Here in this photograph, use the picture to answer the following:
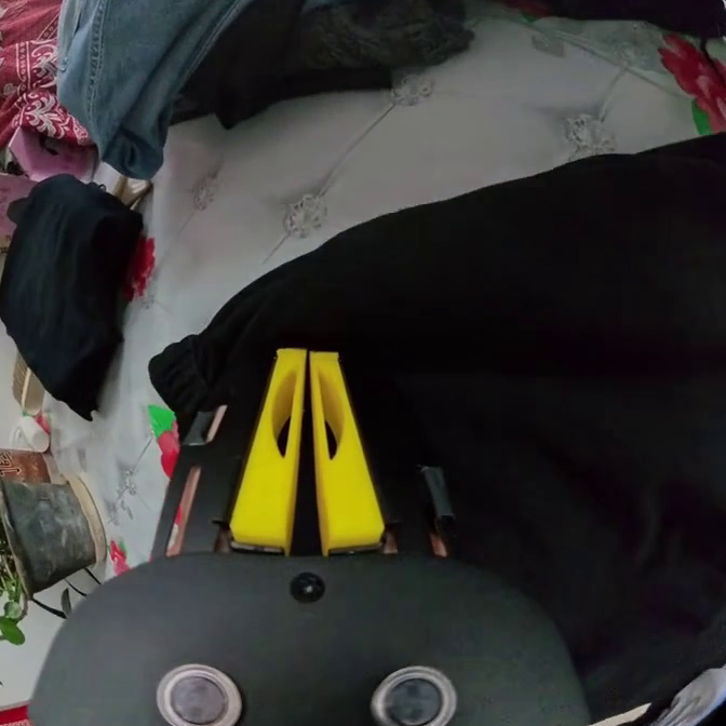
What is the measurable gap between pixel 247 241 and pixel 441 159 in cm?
15.7

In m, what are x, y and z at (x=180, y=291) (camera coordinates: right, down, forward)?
(-0.170, -0.069, 0.248)

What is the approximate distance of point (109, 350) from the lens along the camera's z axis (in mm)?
273

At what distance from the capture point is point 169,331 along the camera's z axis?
0.254 metres

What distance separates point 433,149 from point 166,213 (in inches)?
10.92

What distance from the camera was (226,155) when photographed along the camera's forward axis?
231 mm

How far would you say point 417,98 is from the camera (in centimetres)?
17.0

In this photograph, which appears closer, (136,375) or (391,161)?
(391,161)

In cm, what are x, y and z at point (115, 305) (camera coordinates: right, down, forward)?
(-28.6, -6.7, 27.2)

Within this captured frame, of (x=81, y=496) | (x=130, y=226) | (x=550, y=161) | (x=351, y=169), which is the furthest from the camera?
(x=81, y=496)

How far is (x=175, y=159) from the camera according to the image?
0.261 meters

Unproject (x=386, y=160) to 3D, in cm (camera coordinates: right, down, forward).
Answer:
(2.0, -13.6, 18.0)

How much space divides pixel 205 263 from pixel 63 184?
290 mm

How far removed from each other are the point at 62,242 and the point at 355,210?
0.331 m

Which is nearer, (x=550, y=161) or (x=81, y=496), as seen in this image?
(x=550, y=161)

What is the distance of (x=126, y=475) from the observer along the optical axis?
11.66 inches

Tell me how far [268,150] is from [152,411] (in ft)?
0.918

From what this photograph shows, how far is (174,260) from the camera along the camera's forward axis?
0.253 metres

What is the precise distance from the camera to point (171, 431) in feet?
0.838

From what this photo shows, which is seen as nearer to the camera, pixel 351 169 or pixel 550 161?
pixel 550 161

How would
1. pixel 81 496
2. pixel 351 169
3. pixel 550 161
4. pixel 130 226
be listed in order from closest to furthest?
1. pixel 550 161
2. pixel 351 169
3. pixel 130 226
4. pixel 81 496

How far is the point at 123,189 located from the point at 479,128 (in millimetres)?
374

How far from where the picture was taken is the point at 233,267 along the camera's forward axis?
8.84 inches
